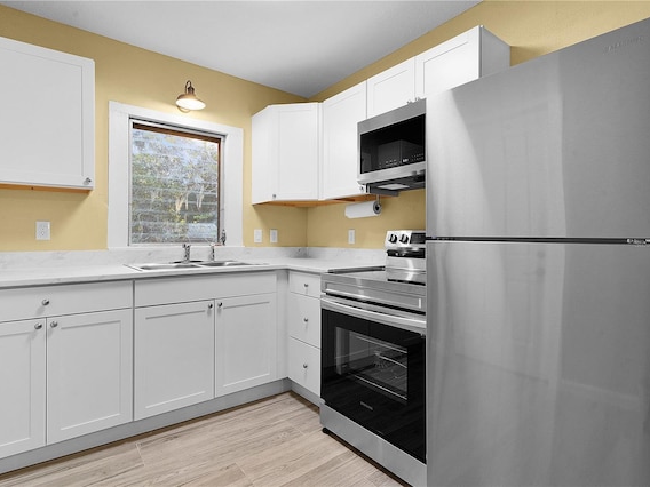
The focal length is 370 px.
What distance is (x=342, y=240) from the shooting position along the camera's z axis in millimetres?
3229

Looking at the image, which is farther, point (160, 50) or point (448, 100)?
point (160, 50)

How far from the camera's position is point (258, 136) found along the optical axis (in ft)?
10.5

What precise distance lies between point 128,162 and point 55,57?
759 mm

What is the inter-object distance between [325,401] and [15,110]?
2409mm

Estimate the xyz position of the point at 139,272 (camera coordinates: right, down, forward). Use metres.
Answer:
(-1.05, 0.16, 2.02)

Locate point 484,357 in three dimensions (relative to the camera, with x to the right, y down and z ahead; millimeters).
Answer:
(576, 412, 1361)

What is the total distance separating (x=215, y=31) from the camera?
249 centimetres

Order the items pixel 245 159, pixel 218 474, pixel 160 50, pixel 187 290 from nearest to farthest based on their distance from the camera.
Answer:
1. pixel 218 474
2. pixel 187 290
3. pixel 160 50
4. pixel 245 159

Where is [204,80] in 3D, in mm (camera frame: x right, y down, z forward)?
(-998, -1343, 2991)

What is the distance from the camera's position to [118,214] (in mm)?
2584

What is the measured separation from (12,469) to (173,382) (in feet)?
2.65

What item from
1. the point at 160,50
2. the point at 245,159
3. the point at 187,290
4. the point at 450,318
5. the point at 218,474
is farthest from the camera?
the point at 245,159

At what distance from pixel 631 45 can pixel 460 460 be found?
1472 millimetres

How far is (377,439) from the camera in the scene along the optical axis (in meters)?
1.86

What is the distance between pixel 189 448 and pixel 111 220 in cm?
161

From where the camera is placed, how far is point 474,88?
55.0 inches

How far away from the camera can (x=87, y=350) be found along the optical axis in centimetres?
189

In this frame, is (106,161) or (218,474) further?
(106,161)

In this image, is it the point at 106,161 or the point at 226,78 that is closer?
the point at 106,161

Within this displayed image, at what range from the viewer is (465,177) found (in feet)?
4.70

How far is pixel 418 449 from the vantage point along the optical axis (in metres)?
1.65

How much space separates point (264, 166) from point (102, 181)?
4.03 ft
